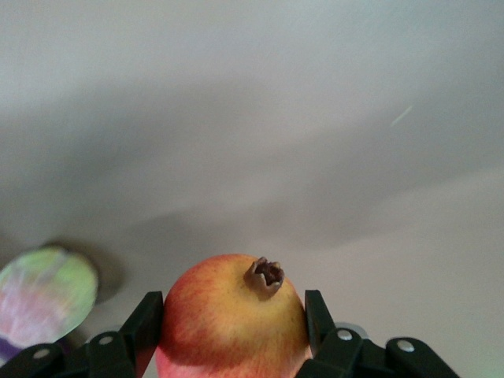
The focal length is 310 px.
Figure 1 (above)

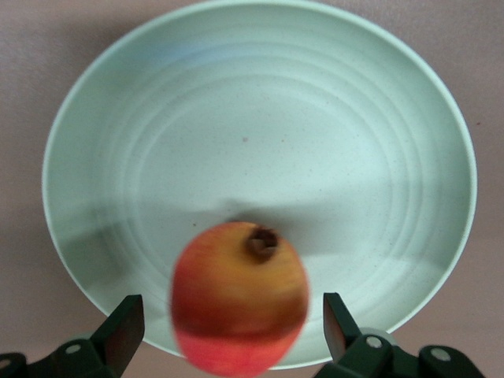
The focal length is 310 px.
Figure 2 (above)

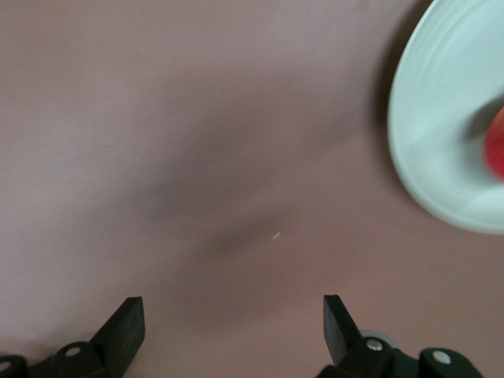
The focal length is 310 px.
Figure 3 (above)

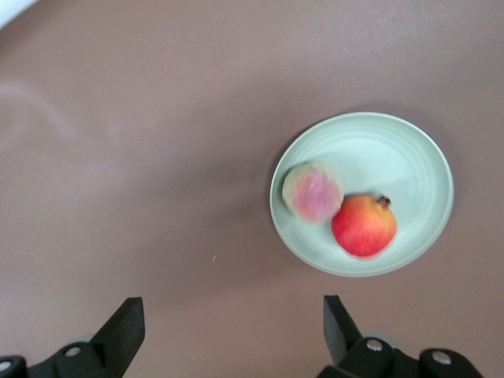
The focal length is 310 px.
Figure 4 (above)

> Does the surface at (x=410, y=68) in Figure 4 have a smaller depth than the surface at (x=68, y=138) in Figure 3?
no
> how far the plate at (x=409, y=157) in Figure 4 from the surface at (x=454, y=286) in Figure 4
0.214 m
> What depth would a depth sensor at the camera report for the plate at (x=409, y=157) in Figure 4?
0.391 m
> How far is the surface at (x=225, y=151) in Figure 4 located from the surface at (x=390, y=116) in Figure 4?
0.217 m
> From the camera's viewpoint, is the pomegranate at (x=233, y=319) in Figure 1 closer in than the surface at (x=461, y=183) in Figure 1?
yes
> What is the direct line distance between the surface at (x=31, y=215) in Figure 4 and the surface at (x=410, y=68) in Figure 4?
0.629 m
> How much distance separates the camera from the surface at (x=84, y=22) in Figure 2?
0.151 m
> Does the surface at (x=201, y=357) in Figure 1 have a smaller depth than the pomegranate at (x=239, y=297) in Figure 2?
yes
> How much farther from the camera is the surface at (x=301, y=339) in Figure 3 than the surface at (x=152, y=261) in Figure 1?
0.083 m
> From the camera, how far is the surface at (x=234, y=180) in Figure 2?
0.184 m
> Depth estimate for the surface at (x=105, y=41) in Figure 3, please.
0.255 m
